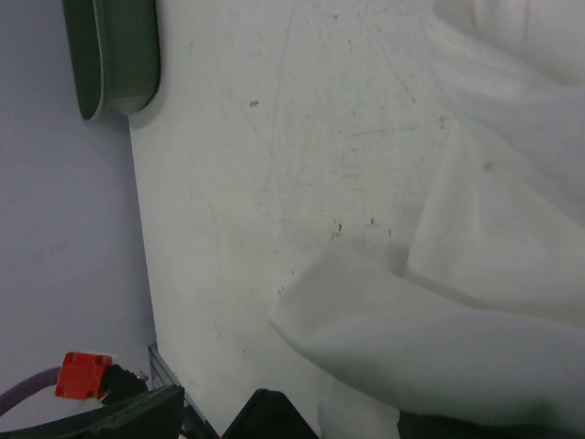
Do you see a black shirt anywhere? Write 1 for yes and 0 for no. 0
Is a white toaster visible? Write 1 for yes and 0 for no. 0
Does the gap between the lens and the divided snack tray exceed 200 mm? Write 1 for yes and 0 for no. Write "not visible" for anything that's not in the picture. not visible
